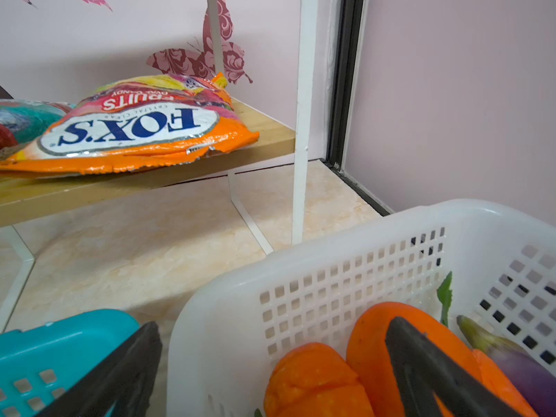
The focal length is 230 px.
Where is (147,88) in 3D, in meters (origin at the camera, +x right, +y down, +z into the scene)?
(-0.092, -0.080, 0.161)

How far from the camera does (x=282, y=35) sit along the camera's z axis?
44.1 centimetres

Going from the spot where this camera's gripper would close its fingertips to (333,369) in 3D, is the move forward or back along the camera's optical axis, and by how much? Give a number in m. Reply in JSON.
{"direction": "forward", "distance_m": 0.040}

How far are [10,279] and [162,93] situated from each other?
318mm

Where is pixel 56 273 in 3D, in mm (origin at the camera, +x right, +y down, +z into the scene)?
(-274, 75, 288)

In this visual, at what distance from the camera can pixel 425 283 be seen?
0.690 ft

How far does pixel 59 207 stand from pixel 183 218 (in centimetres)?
25.2

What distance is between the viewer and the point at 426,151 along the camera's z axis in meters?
0.36

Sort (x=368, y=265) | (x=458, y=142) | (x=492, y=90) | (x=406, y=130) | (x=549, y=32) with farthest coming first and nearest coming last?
(x=406, y=130), (x=458, y=142), (x=492, y=90), (x=549, y=32), (x=368, y=265)

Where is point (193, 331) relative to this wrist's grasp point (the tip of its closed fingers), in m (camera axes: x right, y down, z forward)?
(-0.039, 0.011, 0.023)

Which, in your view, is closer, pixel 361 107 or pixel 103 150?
pixel 103 150

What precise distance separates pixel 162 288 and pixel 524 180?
1.356ft

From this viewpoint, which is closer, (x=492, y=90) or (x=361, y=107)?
(x=492, y=90)

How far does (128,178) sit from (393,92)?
422 mm

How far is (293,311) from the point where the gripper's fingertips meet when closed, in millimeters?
73

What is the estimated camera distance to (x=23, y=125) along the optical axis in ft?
0.47

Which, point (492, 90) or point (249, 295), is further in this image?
point (492, 90)

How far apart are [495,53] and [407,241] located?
0.776 feet

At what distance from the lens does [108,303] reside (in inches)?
10.04

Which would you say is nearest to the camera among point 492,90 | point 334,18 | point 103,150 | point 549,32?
point 103,150

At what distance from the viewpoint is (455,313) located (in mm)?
219

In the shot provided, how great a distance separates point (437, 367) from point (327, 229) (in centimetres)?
27.1

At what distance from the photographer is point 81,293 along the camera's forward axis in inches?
10.43

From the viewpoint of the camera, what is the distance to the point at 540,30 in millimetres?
219

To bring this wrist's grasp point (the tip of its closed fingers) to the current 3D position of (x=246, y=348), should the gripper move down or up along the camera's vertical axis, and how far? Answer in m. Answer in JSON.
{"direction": "down", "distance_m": 0.035}

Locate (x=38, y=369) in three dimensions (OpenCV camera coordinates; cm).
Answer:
(-11.8, 7.4, 11.6)

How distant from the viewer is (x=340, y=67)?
46.7 cm
